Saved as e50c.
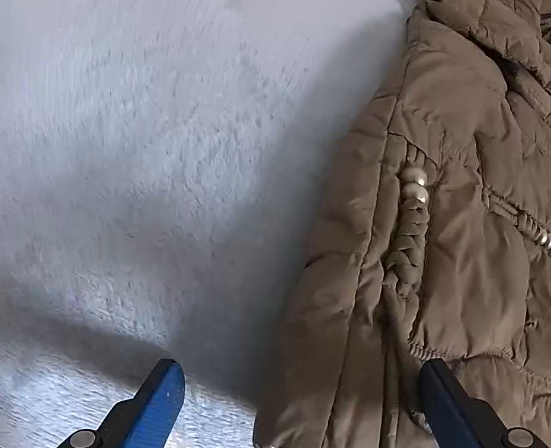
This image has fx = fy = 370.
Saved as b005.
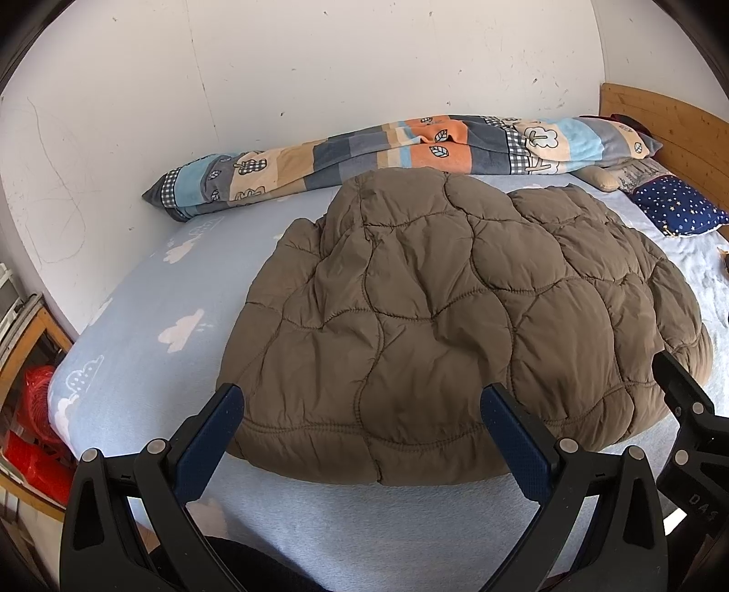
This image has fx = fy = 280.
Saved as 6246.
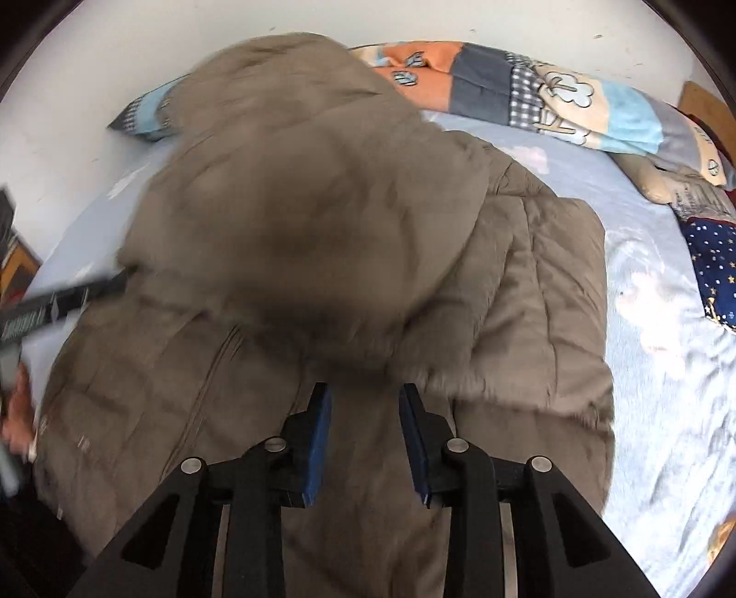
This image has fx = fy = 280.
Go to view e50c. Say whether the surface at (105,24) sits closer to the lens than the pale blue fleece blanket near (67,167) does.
No.
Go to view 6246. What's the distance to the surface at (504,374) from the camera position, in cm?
12.6 centimeters from the camera.
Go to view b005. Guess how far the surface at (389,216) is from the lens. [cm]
24.2 centimeters.
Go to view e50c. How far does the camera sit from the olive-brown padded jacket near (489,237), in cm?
The camera is 15.9 centimeters from the olive-brown padded jacket near (489,237).
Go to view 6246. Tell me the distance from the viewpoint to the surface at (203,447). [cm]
The depth is 13.2 centimeters.
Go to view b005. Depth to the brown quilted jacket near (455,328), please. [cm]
17.7 centimeters.
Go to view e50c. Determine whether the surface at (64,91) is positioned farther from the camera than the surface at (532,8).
No.
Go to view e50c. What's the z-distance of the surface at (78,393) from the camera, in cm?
Estimated at 10.2 centimeters.
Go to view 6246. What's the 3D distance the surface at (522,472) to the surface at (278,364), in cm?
They're about 13.6 centimeters apart.
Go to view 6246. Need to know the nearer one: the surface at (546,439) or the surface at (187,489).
The surface at (187,489), I think.
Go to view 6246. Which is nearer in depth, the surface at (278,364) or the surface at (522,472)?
I'd say the surface at (522,472).
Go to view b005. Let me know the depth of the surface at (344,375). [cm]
Approximately 17.4 centimeters.
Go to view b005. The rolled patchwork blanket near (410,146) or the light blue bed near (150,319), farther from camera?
The rolled patchwork blanket.
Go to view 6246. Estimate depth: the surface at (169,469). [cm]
Looks like 12.5 centimeters.
